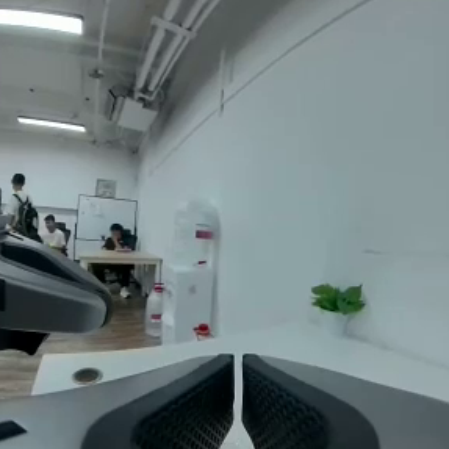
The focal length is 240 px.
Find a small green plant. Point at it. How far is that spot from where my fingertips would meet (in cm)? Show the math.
Where the fingertips would meet: at (232, 349), depth ≈ 10.7 cm
Small green plant: at (344, 301), depth ≈ 66.8 cm
Ahead = object depth - fingertip depth = 66.8 - 10.7 = 56.1 cm
Right of the fingertips ≈ 30.0 cm
Down from the fingertips ≈ 13.5 cm
Total distance = √(ahead² + right² + down²) = √(56.1² + 30.0² + 13.5²) = 65.0 cm
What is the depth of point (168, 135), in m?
2.61
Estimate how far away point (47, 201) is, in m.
3.65
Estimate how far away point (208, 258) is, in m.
1.48
